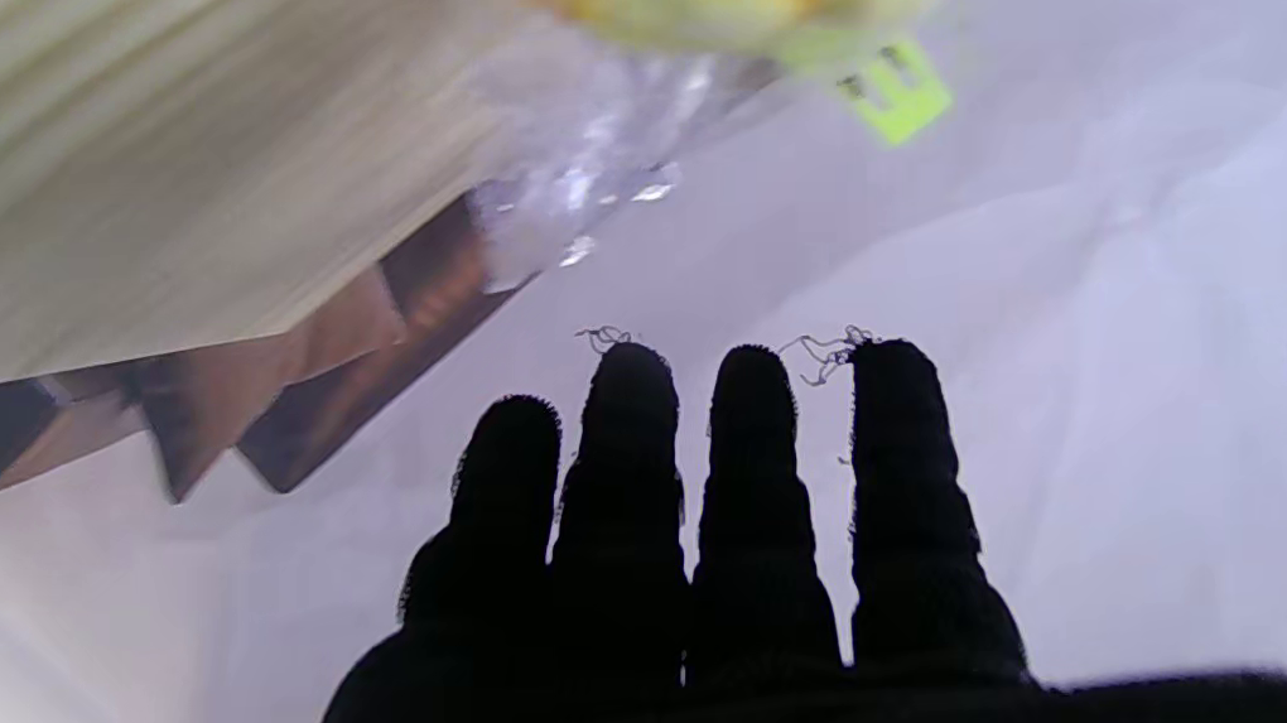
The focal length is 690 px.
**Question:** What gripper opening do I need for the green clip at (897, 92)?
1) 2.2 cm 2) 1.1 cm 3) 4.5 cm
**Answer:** 3

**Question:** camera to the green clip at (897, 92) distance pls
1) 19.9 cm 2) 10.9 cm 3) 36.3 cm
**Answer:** 3

